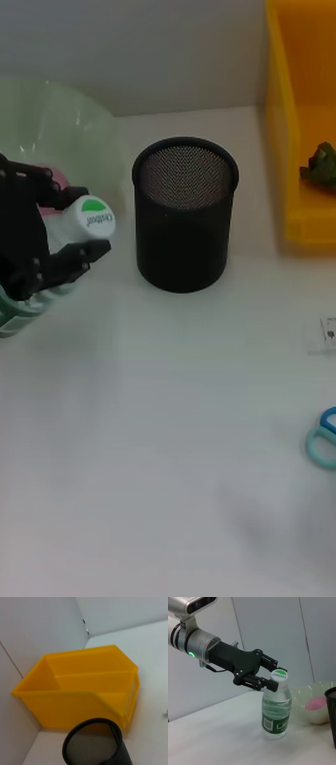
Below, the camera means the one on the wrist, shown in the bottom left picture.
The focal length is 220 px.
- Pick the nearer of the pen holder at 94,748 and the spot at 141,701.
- The pen holder at 94,748.
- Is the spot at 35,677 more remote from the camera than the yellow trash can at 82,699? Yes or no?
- Yes.
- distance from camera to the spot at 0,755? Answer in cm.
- 40.0 cm.
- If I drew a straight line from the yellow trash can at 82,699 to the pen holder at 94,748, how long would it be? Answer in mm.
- 80 mm.
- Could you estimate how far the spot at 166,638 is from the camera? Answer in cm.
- 62.4 cm.
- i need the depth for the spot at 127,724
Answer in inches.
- 16.8 in.
